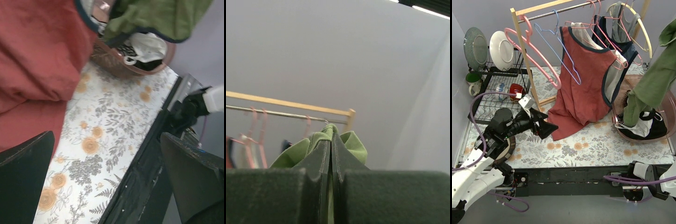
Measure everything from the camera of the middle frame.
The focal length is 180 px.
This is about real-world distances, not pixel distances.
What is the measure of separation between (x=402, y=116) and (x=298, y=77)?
1.536 ft

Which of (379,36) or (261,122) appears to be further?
(261,122)

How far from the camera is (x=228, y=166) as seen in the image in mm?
526

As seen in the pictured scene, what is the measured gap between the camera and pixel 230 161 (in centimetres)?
52.9

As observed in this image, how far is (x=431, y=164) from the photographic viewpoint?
65.2 cm

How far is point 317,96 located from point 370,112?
0.774ft

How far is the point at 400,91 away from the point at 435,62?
0.572ft

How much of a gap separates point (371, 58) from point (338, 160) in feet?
2.261

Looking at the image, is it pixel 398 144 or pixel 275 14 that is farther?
pixel 398 144

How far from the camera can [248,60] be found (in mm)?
692

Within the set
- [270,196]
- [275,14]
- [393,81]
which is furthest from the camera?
[393,81]

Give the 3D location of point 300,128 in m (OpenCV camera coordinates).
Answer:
(-0.163, 0.070, 0.792)

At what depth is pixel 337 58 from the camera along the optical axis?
715mm

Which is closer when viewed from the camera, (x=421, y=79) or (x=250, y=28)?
(x=250, y=28)

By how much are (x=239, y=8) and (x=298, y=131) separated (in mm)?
514

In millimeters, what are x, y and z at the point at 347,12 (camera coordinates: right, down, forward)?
(35, -366, 677)

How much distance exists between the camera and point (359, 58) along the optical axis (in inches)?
28.37

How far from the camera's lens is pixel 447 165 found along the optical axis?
599mm

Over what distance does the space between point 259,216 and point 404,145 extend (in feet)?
2.745

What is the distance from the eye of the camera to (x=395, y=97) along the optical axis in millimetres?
773

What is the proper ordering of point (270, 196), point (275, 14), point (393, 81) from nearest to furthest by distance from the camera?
point (270, 196), point (275, 14), point (393, 81)

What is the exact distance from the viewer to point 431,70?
74.8cm

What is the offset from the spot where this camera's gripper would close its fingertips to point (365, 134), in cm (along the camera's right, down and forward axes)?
(12.6, 7.6, 65.4)

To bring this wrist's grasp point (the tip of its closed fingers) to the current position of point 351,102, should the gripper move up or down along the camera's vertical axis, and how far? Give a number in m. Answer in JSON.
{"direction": "up", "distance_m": 0.060}

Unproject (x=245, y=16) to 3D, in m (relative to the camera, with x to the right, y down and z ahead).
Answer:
(-0.337, -0.349, 0.655)

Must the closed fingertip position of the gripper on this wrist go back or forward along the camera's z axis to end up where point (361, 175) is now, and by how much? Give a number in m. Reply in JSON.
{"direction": "back", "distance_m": 0.115}

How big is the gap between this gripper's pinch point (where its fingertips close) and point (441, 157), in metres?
0.608
